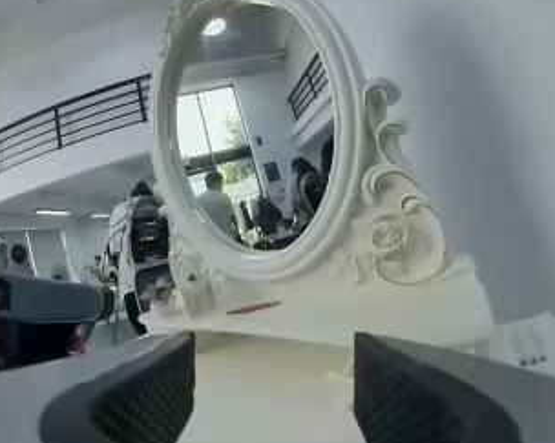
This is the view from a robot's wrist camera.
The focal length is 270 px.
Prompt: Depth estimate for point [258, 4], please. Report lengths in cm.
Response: 47.1cm

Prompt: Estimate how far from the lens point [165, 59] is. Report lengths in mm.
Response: 593mm

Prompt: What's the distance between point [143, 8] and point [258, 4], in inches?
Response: 196.3in

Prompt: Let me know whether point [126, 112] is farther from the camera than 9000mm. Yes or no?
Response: No

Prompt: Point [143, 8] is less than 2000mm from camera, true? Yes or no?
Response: No

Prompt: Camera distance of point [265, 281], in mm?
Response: 549mm

